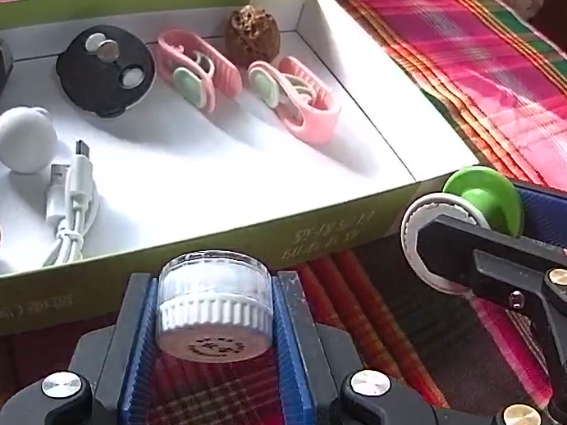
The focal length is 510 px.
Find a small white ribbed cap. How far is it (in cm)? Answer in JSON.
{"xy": [214, 298], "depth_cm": 10.6}
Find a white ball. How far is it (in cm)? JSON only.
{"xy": [23, 135], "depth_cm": 17.8}
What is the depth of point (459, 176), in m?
0.151
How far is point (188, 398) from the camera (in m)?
0.143
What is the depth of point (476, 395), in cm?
15.2
